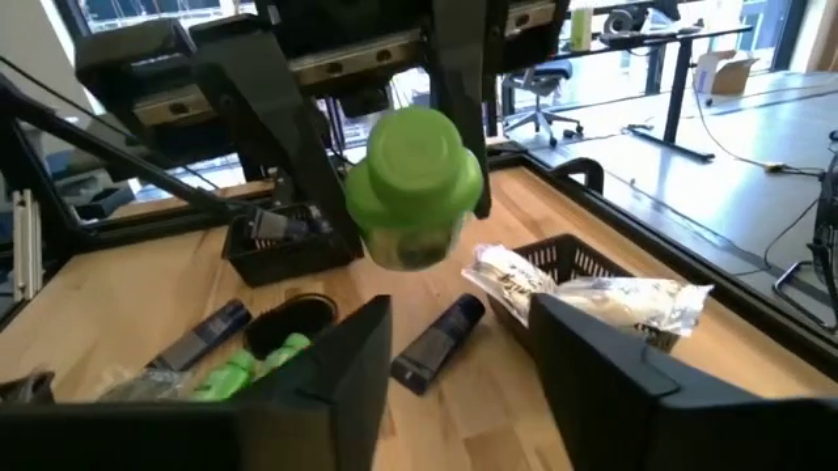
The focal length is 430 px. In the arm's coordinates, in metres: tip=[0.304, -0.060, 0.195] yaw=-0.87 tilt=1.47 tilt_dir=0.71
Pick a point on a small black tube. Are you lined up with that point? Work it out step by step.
Small black tube: at (417, 365)
Going straight down, the gripper lands: below the image
Error right in the image ≈ -0.042 m
Error up in the image ≈ 0.182 m
Image right, in the arm's axes = (cos(yaw), sin(yaw)) = (cos(-0.87), sin(-0.87)) = (0.645, -0.764)
Image up, in the arm's axes = (-sin(yaw), cos(yaw)) = (0.764, 0.645)
Move = error right * image right + error up * image up = -0.042 * (0.645, -0.764) + 0.182 * (0.764, 0.645) = (0.112, 0.149) m
Goal = tip + move = (0.304, -0.060) + (0.112, 0.149) = (0.416, 0.089) m
Length of the move = sqrt(0.112^2 + 0.149^2) = 0.186 m
Lined up (within 0.02 m)? 0.186 >= 0.02, so no
